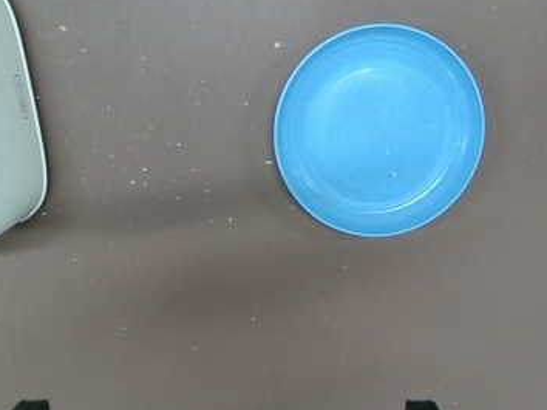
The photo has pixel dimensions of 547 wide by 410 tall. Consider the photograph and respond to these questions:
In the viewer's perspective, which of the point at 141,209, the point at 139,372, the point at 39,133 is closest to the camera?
the point at 39,133

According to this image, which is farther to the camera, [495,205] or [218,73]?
[495,205]

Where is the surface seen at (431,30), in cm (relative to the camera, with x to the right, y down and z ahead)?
(14.9, -16.5, 56.0)

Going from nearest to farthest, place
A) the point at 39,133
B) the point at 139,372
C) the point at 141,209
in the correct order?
the point at 39,133, the point at 141,209, the point at 139,372

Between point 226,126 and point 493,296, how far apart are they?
0.328 meters

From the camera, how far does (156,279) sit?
0.601 metres

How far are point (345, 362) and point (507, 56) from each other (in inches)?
13.71

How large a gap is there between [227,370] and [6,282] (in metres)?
0.240

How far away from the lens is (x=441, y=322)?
63.1 centimetres

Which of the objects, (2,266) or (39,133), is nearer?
(39,133)

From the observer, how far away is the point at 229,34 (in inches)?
21.66

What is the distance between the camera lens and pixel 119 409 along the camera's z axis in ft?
2.075

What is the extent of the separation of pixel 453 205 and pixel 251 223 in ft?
0.668

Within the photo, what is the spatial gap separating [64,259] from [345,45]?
34.1cm

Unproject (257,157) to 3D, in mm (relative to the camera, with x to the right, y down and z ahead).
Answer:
(-16, -47, 579)

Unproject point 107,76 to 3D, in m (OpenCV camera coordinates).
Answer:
(-0.155, -0.120, 0.552)

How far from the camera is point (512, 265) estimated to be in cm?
62.1

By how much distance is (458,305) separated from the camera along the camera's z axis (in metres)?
0.628

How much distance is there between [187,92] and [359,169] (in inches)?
7.07

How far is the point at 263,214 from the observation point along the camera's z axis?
0.592 meters

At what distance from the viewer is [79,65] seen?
548mm

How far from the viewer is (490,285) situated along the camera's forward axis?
0.625m

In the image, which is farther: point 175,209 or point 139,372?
point 139,372
